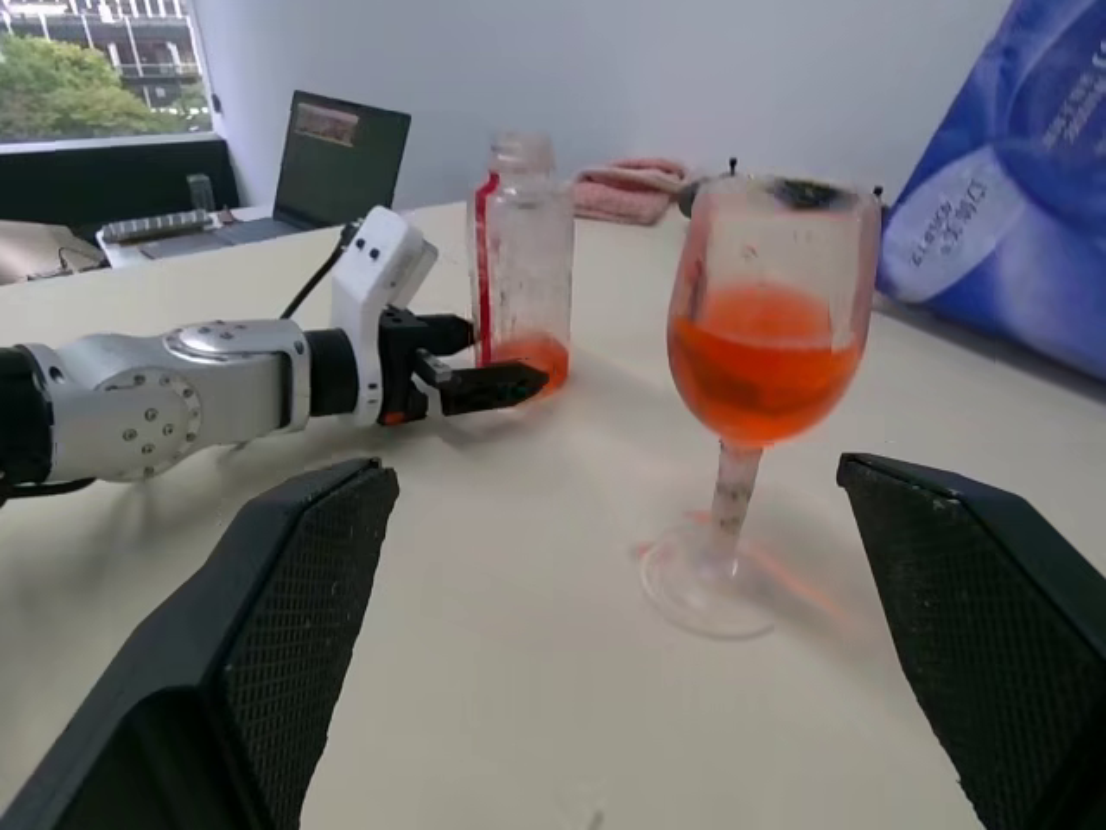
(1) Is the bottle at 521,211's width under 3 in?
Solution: yes
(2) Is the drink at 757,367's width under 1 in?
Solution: no
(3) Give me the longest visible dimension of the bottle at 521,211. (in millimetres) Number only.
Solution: 125
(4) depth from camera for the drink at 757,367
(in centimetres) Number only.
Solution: 22.2
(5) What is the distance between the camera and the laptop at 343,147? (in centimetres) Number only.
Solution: 99.6
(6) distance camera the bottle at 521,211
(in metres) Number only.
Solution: 0.361
